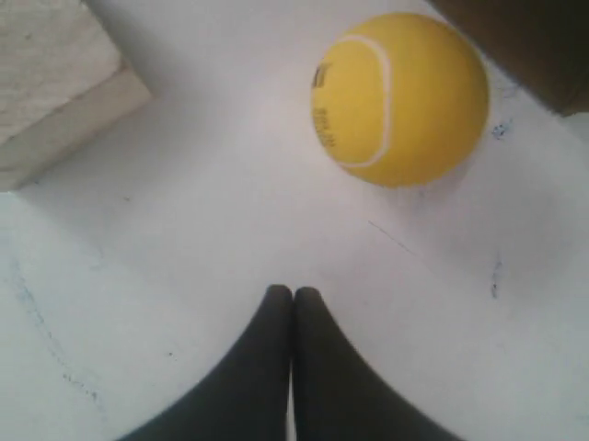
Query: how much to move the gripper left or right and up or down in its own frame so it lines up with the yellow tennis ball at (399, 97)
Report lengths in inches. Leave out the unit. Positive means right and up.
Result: [1.2, 2.1]
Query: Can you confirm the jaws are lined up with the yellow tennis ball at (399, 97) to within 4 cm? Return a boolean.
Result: False
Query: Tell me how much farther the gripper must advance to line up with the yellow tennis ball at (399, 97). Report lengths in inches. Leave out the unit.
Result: 1.1
